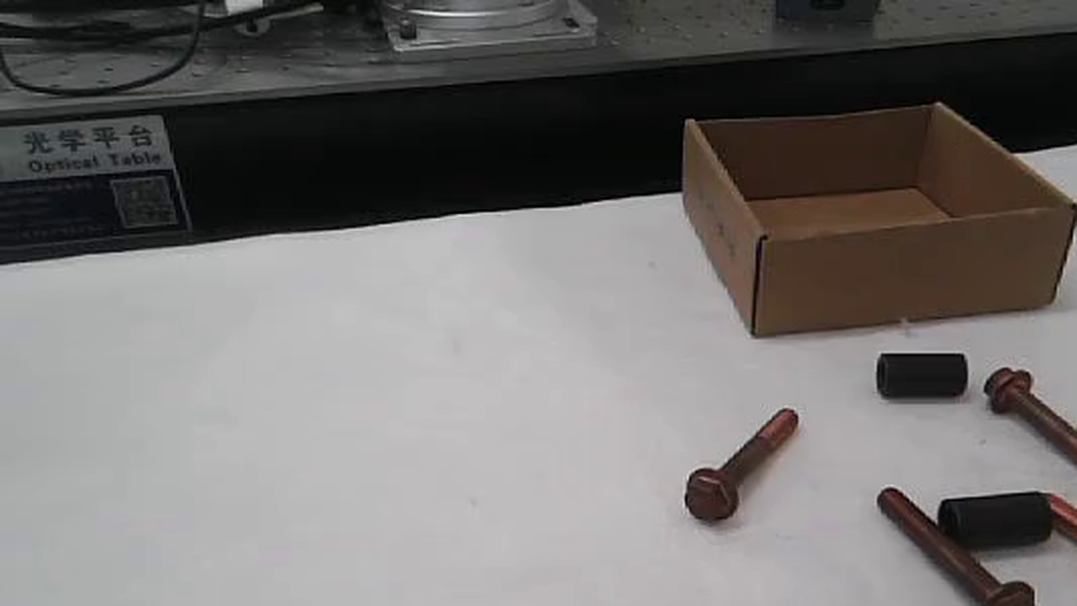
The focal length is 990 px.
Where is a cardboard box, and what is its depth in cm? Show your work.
Position in the image: (823, 247)
Edges: (698, 230), (1075, 205)
Span in the image = √((1075 - 698)² + (230 - 205)²) = 378 px
Real span ≈ 17.8 cm
Distance from the camera = focal length · real span / span in the image = 990 · 17.8 / 378 = 46.6 cm
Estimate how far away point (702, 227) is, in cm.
52.5
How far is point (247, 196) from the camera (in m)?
0.595
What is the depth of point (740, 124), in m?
0.548
